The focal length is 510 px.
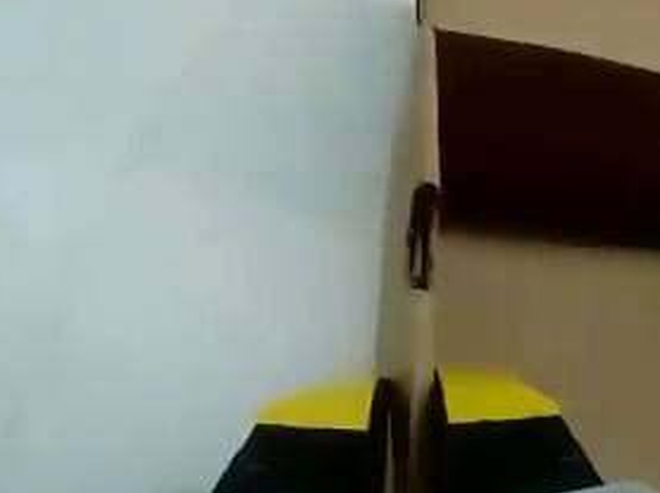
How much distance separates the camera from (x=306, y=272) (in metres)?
0.204

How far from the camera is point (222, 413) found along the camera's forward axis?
0.580 ft

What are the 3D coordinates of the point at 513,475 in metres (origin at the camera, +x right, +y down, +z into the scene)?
(0.027, 0.038, 0.071)

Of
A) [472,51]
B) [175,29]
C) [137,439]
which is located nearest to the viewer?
[472,51]

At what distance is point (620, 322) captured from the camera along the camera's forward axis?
0.596ft

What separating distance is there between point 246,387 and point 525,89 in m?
0.145

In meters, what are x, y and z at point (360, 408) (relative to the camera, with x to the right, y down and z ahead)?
(0.006, 0.033, 0.099)

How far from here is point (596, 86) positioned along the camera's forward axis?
0.479 feet

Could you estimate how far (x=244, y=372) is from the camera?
0.184 metres

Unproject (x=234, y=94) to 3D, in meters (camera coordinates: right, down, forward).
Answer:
(-0.050, -0.076, 0.245)

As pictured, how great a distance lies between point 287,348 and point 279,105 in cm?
12.1

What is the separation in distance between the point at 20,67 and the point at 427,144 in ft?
0.851

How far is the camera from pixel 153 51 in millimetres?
258

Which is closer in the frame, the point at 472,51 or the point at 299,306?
the point at 472,51

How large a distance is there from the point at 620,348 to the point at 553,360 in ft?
0.101

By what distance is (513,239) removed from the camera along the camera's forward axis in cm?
19.8

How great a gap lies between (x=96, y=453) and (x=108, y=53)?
211mm

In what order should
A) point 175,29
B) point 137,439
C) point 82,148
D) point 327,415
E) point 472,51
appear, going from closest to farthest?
point 327,415
point 472,51
point 137,439
point 82,148
point 175,29

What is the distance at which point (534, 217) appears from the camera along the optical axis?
0.201m

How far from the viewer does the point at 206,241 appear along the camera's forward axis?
0.208 metres

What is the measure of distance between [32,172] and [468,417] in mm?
226

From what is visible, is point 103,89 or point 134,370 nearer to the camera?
point 134,370

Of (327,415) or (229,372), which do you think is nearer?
(327,415)
